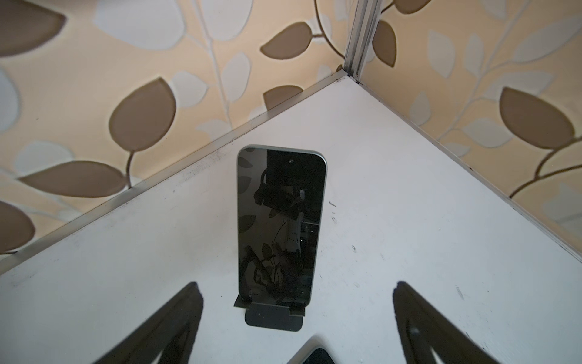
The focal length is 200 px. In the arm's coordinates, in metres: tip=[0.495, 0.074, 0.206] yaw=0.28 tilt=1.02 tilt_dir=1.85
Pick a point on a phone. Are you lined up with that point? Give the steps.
Phone: pixel (279, 175)
Where the gripper would land, going straight down: (296, 301)
Gap right in the image ≈ -0.013 m
Gap up in the image ≈ 0.078 m
Image right, in the arm's axes = (cos(yaw), sin(yaw)) = (cos(0.28), sin(0.28)) = (0.961, 0.276)
Image up, in the arm's axes = (-sin(yaw), cos(yaw)) = (-0.276, 0.961)
Move = gap right × image right + gap up × image up = -0.013 × (0.961, 0.276) + 0.078 × (-0.276, 0.961) = (-0.034, 0.071) m
Target = tip + move = (0.495, 0.074) + (-0.034, 0.071) = (0.461, 0.145) m
Distance to move = √((-0.034)² + 0.071²) = 0.079 m
Lined up (within 0.02 m)? 0.079 ≥ 0.02, so no
